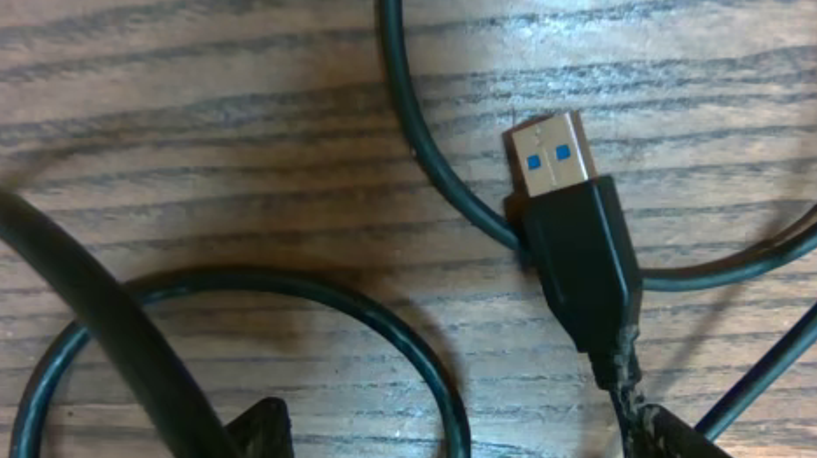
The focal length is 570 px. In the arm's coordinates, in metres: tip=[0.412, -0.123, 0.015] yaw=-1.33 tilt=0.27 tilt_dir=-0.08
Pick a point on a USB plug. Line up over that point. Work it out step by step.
USB plug: at (576, 231)
Where the gripper would land: (454, 377)
Error right in the picture ≈ 0.020 m
Error up in the picture ≈ 0.032 m
Picture right, in the arm's axes = (cos(yaw), sin(yaw)) = (cos(-1.33), sin(-1.33)) = (0.238, -0.971)
Picture up, in the arm's axes = (-sin(yaw), cos(yaw)) = (0.971, 0.238)
Move = error right * picture right + error up * picture up = 0.020 * (0.238, -0.971) + 0.032 * (0.971, 0.238) = (0.036, -0.012) m
Target = tip + move = (0.412, -0.123) + (0.036, -0.012) = (0.448, -0.135) m
Length of the move = sqrt(0.036^2 + (-0.012)^2) = 0.038 m
Lined up before the move (within 0.02 m)? 0.038 >= 0.02, so no
